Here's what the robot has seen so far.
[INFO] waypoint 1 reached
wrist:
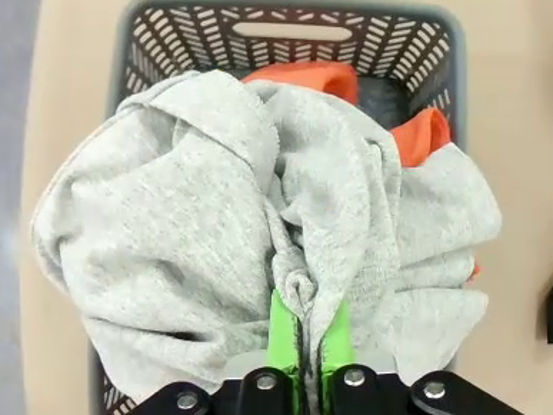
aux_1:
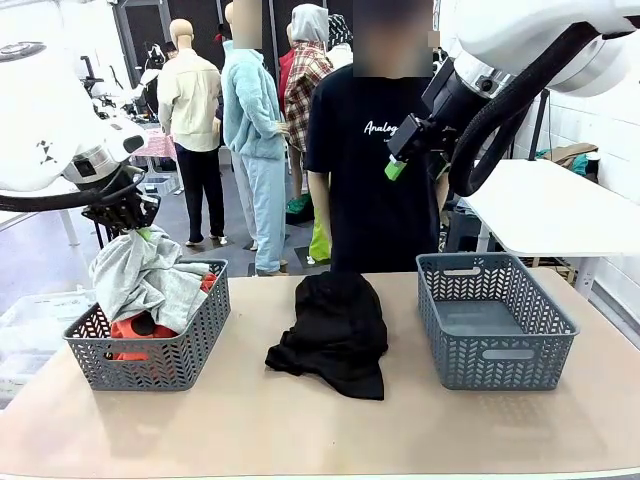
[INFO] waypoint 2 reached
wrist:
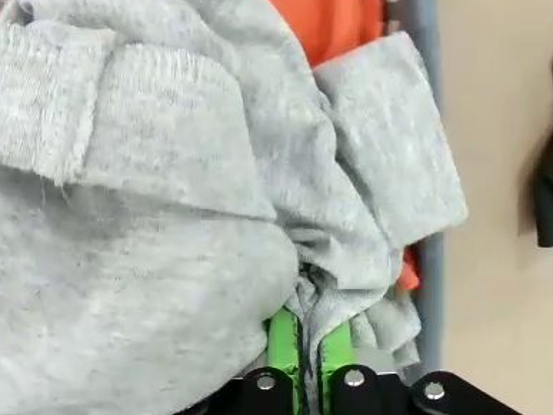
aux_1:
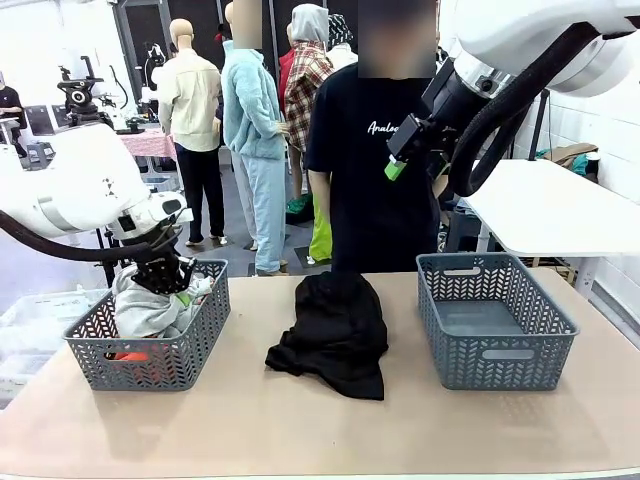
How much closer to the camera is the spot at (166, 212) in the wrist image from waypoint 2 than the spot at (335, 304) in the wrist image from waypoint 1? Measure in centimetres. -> 4.0cm
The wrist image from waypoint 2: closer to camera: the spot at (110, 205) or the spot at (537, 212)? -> The spot at (110, 205)
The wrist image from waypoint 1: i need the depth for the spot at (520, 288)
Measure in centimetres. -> 41.9cm
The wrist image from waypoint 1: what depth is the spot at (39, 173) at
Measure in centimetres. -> 43.8cm
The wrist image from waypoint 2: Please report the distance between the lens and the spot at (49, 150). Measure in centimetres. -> 8.2cm
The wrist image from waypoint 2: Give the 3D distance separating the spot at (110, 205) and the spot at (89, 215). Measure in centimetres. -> 0.5cm
